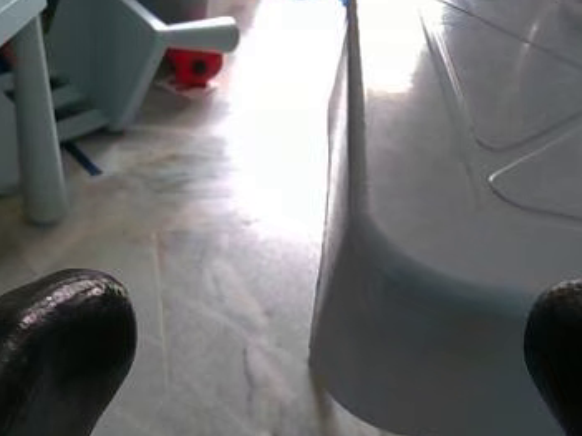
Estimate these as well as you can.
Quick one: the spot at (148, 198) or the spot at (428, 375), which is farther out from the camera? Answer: The spot at (148, 198) is the farther one.
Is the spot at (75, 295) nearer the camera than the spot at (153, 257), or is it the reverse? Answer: The spot at (75, 295) is closer to the camera.
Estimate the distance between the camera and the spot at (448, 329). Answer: Approximately 131 mm.
